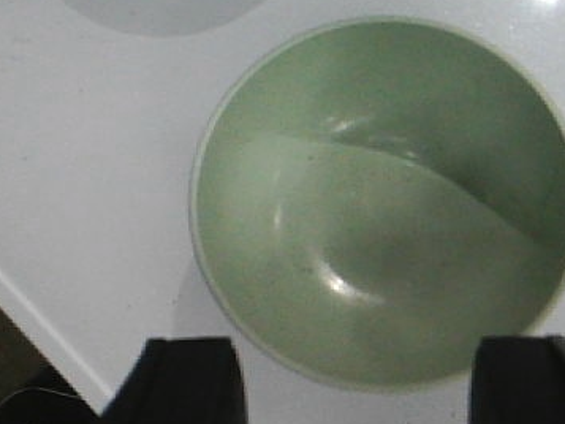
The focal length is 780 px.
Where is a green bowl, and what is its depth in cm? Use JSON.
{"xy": [386, 190], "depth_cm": 31.0}
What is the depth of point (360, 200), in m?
0.309
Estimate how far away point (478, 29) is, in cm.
34.5
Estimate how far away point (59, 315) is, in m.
0.321
